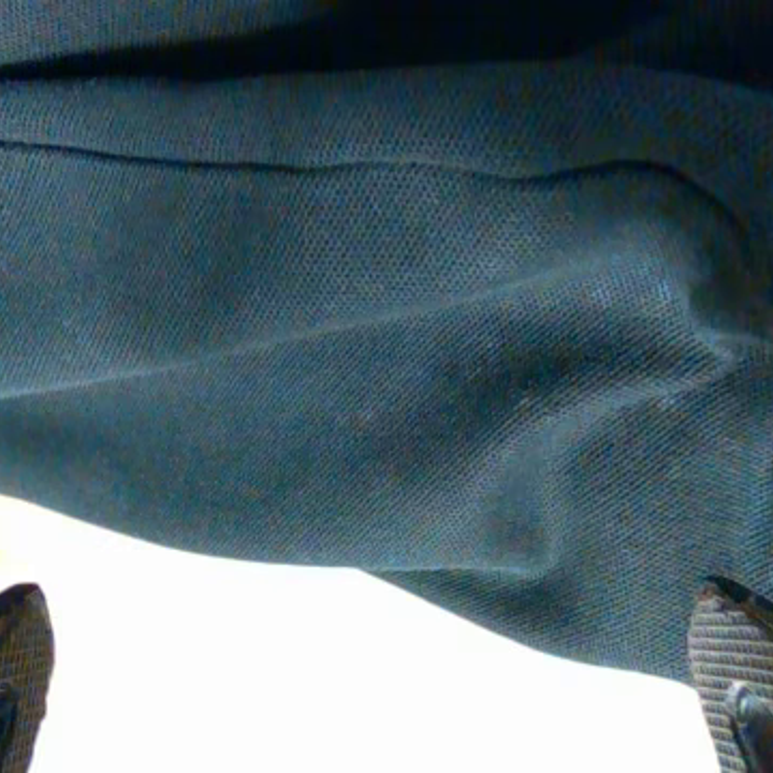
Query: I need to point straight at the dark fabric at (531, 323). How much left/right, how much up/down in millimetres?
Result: right by 28 mm, then up by 32 mm
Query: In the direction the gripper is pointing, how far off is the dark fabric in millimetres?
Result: 39 mm
